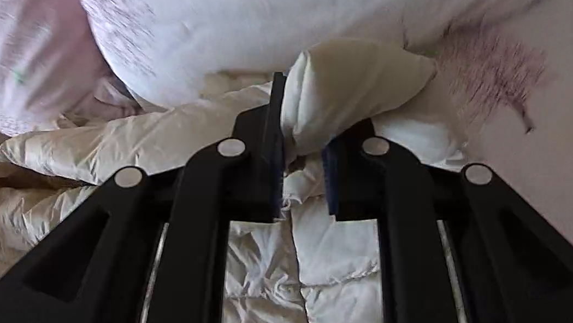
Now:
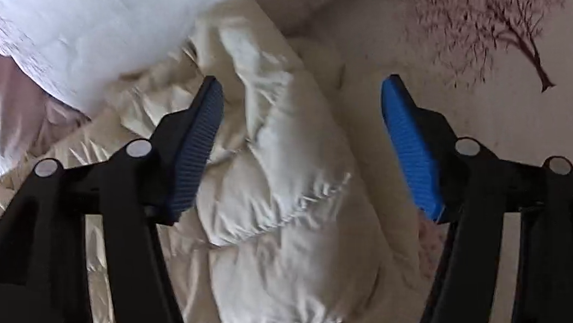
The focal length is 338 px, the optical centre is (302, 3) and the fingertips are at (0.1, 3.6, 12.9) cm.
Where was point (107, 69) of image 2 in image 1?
[210, 61]
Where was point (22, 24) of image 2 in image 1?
out of view
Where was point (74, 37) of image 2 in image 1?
[199, 25]
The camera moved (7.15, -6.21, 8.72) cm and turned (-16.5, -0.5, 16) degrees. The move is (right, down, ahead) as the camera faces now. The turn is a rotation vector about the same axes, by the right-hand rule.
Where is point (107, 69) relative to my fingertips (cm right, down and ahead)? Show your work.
Match in image 1: (210, 61)
Lens distortion: too large to triangulate
Depth ≈ 21.8 cm
Right of the camera ≈ -14.5 cm
Down from the camera ≈ 4.9 cm
From the fingertips = (right, down, depth) − fingertips = (-14.5, 4.9, 21.8) − (0.1, 3.6, 12.9) = (-14.6, 1.3, 8.9) cm
Between the fingers? no
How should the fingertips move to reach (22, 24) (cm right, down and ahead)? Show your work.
Match in image 1: out of view, so can't triangulate
Depth ≈ 18.6 cm
Right of the camera ≈ -20.8 cm
Down from the camera ≈ 1.6 cm
From the fingertips = (right, down, depth) − fingertips = (-20.8, 1.6, 18.6) − (0.1, 3.6, 12.9) = (-20.9, -2.0, 5.7) cm
Between the fingers? no
